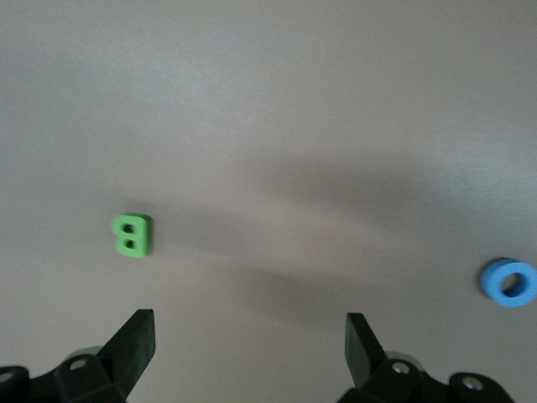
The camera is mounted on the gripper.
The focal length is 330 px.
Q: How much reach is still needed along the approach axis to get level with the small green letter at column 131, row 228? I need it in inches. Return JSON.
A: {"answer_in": 3.2}
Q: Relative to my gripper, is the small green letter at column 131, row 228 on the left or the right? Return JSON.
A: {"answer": "left"}
